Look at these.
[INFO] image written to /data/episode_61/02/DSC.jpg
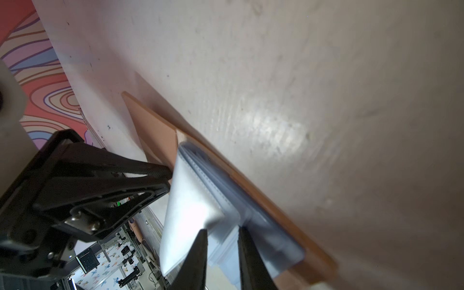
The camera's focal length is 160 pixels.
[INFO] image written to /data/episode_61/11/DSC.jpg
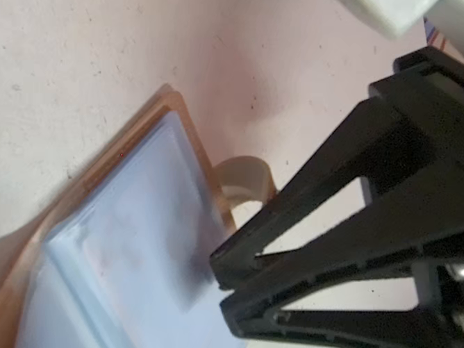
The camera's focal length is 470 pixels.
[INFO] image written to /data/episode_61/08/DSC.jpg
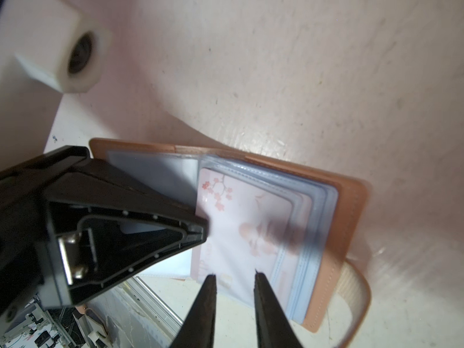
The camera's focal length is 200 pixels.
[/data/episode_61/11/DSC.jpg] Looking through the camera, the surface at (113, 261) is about 148 millimetres away.
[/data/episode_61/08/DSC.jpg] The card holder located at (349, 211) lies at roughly 89 millimetres from the camera.
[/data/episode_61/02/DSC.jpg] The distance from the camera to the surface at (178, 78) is 88 millimetres.
